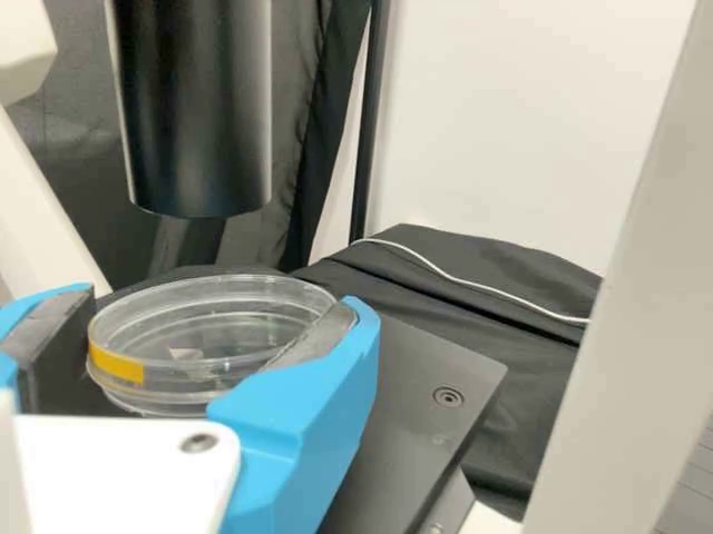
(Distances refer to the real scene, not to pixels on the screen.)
How far would I have to move to get from the spot at pixel <637, 280> to the spot at pixel <499, 314> in a straight line? Answer: ~62.5 cm
From where this photo was taken, how far away is the spot at pixel <660, 324>? Answer: ~8.3 cm
Guess how far the microscope stage seen at <445, 362> is from the lens. Answer: ~22.5 cm
Estimate the distance from the camera to the spot at pixel <548, 461>. Answer: ~10.4 cm
Is the separation between the spot at pixel <506, 300> and the camera under 100 cm? Answer: yes
the depth at the spot at pixel <149, 26>? Answer: ~12.3 cm
Q: distance between the microscope stage seen at <445, 362> and the spot at pixel <135, 160>? Answer: ~15.0 cm
